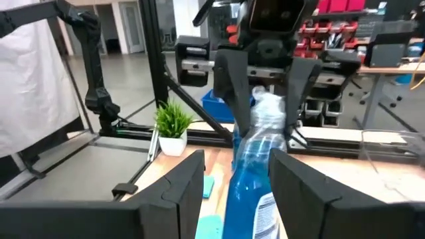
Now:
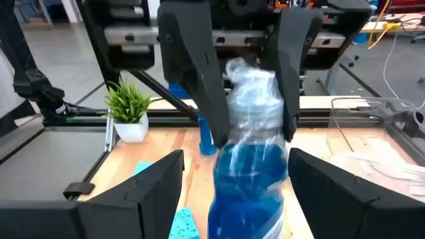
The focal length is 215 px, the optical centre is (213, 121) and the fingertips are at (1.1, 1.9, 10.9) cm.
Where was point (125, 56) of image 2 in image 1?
[189, 76]
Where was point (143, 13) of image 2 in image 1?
[206, 52]
